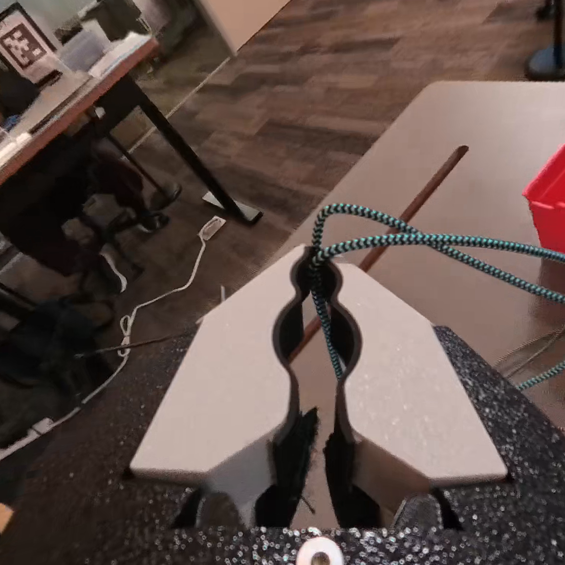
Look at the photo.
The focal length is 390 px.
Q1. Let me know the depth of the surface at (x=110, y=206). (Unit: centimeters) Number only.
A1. 292.9

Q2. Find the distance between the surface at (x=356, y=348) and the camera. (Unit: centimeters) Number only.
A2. 8.9

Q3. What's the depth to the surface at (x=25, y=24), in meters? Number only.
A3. 2.041

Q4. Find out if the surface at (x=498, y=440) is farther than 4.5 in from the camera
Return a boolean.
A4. false

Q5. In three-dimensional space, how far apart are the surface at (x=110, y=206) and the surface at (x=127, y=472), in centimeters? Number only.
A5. 314.3

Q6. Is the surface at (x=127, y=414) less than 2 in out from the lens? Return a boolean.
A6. false

